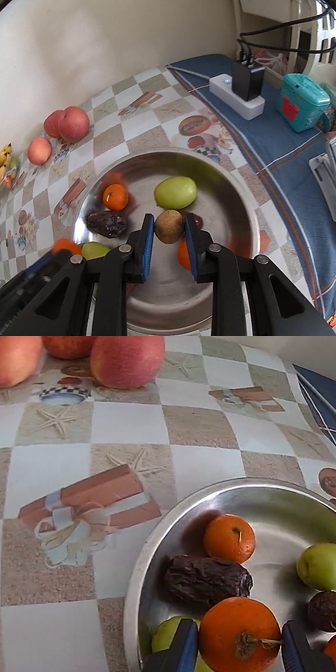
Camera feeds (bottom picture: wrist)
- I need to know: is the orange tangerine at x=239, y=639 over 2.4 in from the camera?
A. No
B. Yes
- B
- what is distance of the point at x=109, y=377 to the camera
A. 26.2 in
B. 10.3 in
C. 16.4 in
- B
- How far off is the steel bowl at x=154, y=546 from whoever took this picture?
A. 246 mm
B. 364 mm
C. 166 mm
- C
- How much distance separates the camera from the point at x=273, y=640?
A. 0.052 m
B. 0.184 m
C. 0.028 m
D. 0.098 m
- D
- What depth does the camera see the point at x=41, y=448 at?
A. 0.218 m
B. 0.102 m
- A
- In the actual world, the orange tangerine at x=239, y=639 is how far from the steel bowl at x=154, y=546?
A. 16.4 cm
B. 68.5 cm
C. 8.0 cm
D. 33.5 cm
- C
